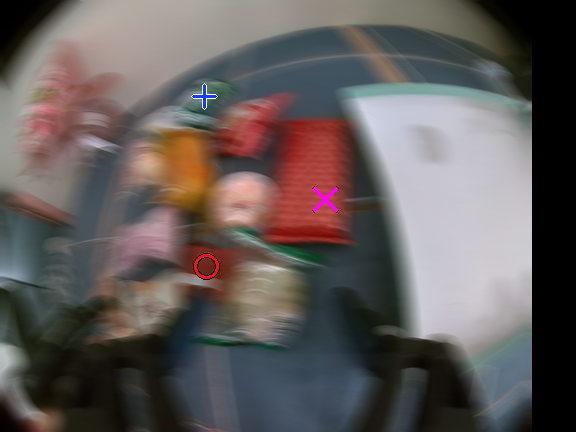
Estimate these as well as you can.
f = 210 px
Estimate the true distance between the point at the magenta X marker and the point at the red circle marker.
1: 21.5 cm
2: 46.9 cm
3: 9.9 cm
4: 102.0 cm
3
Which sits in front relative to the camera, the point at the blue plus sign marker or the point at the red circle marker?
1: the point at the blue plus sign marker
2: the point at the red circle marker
2
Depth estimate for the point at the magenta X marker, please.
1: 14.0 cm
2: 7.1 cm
1
